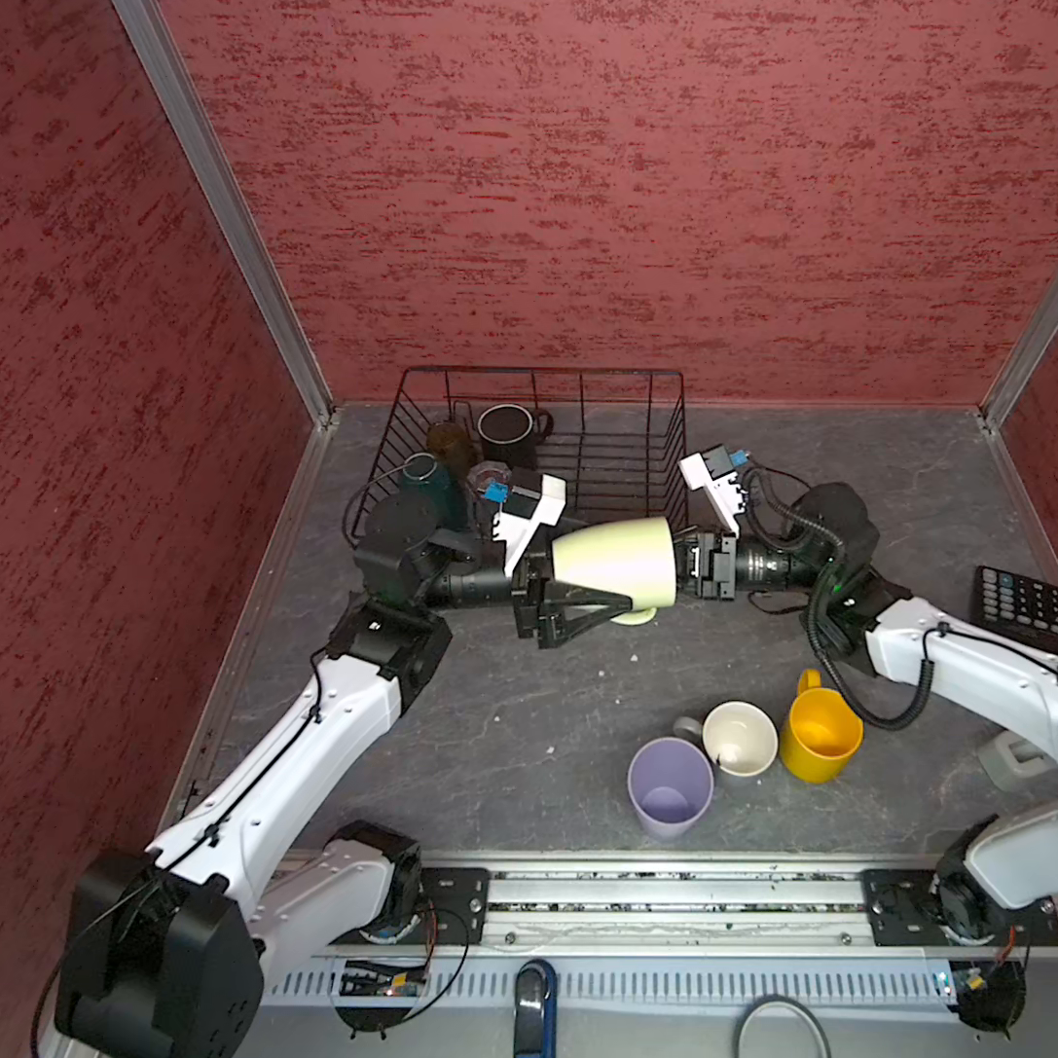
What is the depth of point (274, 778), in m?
0.464
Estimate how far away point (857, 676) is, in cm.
93.3
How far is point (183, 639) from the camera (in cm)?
89.5
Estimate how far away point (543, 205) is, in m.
0.974
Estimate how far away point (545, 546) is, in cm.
62.8
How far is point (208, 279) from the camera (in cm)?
95.6
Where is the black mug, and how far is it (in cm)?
(510, 432), 104.3 cm
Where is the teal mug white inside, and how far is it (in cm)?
(422, 476), 95.7 cm
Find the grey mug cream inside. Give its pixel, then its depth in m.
(743, 736), 0.859 m
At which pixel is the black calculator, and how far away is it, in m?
(1035, 609), 0.973 m
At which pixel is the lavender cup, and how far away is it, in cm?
(670, 784), 83.1 cm
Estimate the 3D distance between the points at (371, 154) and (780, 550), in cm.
73.0
